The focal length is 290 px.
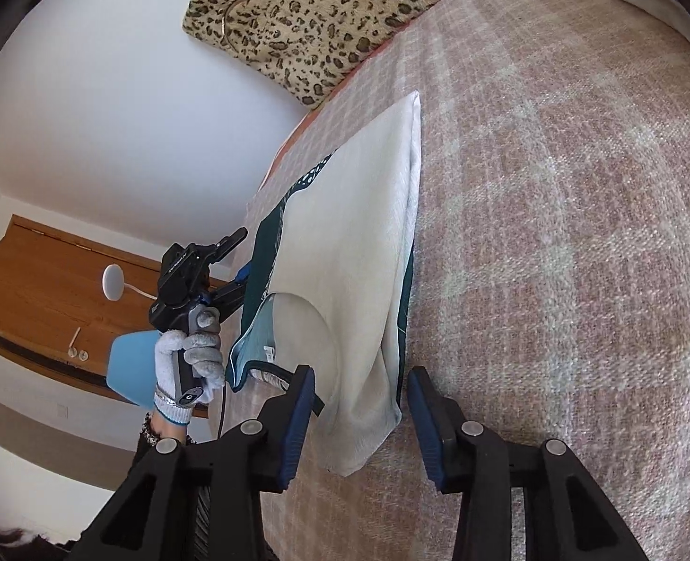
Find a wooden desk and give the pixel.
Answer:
(47, 299)

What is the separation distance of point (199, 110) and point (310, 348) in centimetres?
72.3

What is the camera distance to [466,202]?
121 mm

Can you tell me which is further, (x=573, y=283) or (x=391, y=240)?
(x=391, y=240)

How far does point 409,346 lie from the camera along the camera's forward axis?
5.08 inches

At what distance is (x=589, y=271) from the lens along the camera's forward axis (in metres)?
0.071

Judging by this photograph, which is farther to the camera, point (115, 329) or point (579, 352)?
point (115, 329)

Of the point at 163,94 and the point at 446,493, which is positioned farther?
the point at 163,94

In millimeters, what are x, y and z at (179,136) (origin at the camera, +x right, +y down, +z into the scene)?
(-488, -425, 683)

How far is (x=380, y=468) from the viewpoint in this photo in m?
0.118

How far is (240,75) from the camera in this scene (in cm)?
49.2

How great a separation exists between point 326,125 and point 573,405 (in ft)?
1.279

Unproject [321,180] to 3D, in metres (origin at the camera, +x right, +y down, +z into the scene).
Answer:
(-0.020, -0.081, 0.229)

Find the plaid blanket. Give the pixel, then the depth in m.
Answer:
(567, 252), 0.079 m

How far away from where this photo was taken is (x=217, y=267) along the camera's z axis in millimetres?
1810

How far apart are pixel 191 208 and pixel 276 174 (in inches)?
30.98

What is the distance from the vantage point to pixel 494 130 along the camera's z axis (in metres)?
0.115

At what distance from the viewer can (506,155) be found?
107mm

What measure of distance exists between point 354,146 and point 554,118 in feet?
0.472
